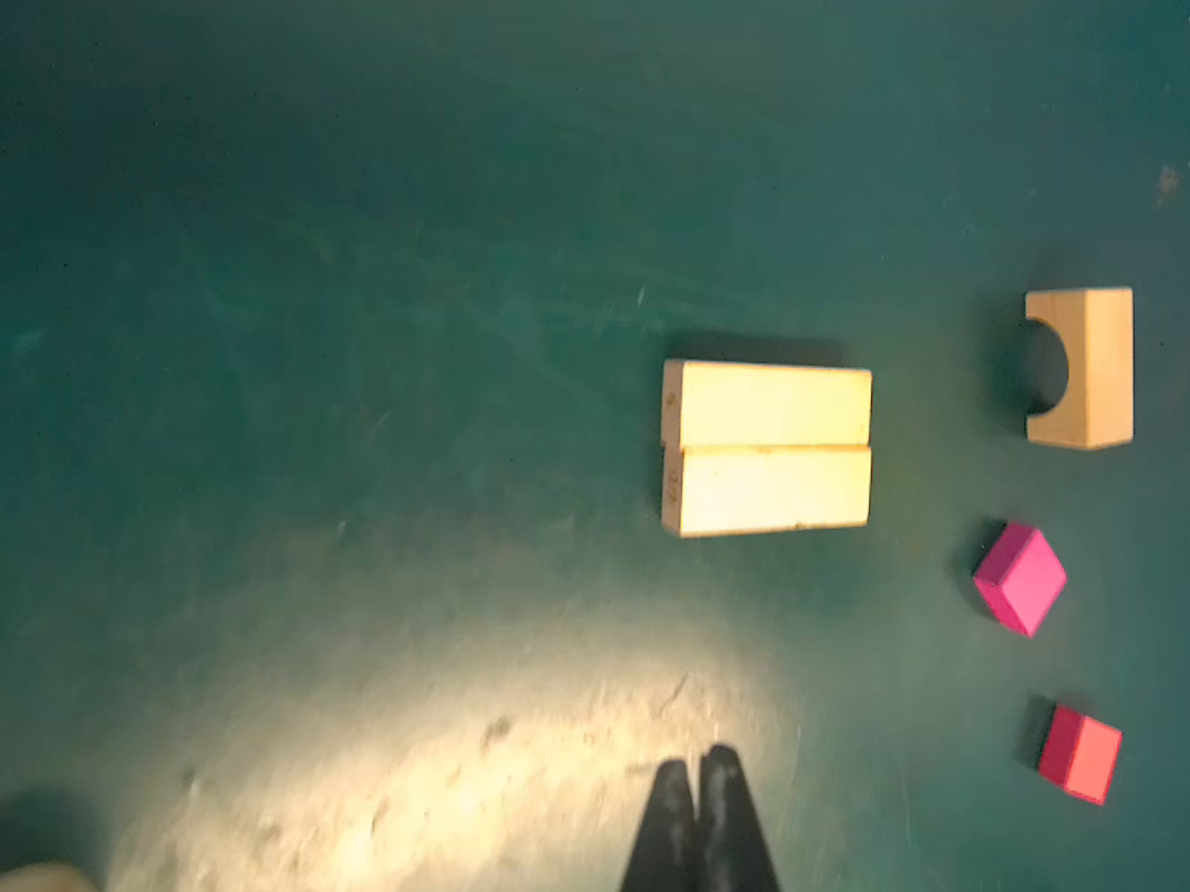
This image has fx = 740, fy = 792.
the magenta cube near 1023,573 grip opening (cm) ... 3.6
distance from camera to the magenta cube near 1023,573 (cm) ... 30.2
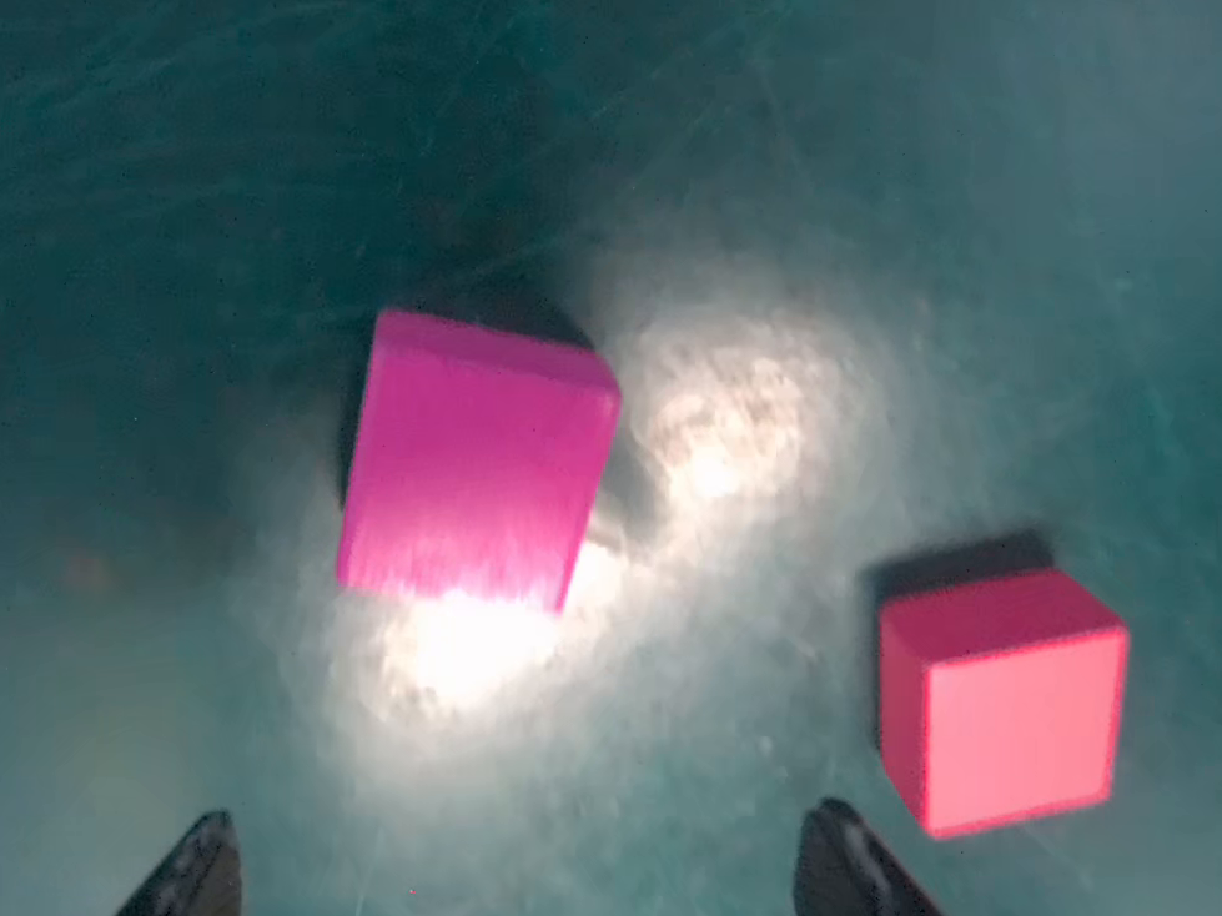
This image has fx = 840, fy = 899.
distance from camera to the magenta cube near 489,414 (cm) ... 9.4
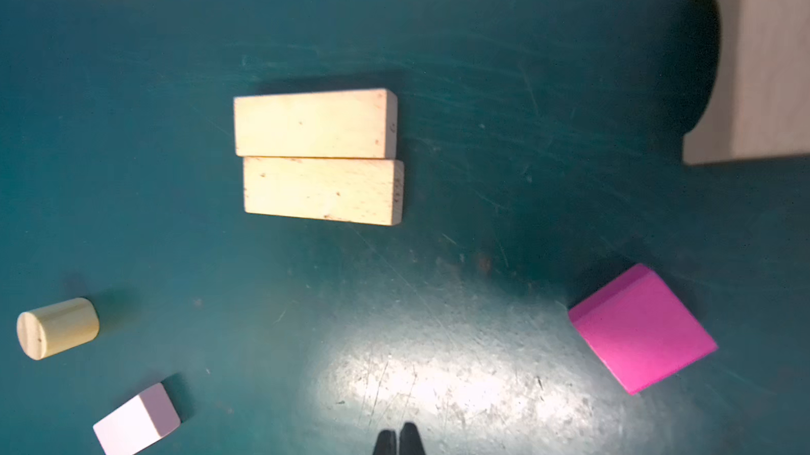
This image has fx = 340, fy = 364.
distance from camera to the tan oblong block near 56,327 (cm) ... 21.7
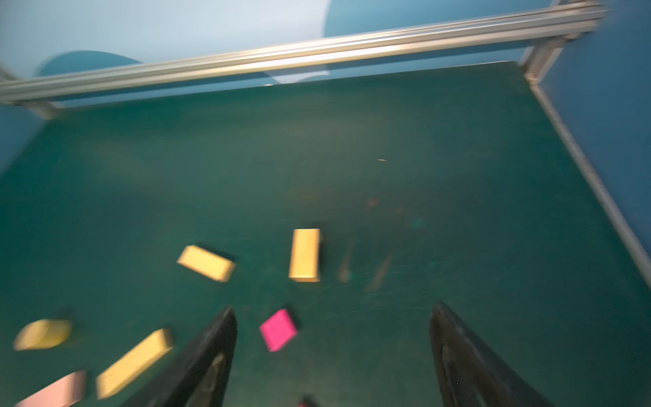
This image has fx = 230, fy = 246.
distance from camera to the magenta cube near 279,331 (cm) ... 27.1
